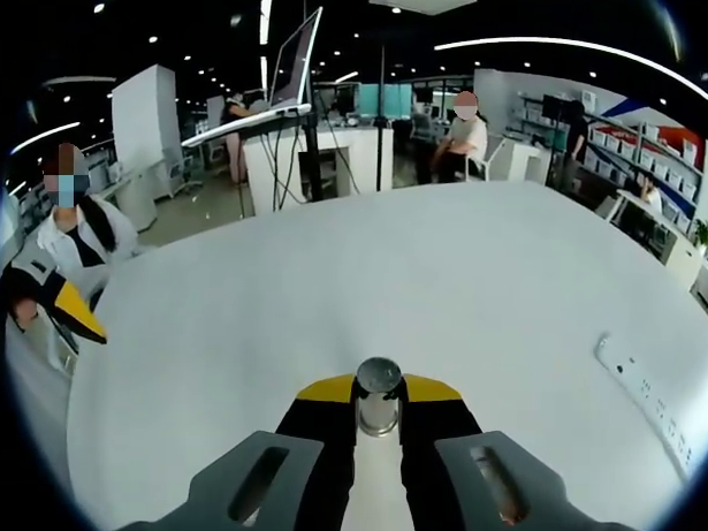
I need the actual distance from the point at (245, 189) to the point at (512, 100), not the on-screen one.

565 cm

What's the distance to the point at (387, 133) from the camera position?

170 cm

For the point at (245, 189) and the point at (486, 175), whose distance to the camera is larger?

the point at (245, 189)

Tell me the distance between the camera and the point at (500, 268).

26 cm

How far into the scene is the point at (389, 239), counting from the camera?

32 cm

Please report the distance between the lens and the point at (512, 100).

360 cm

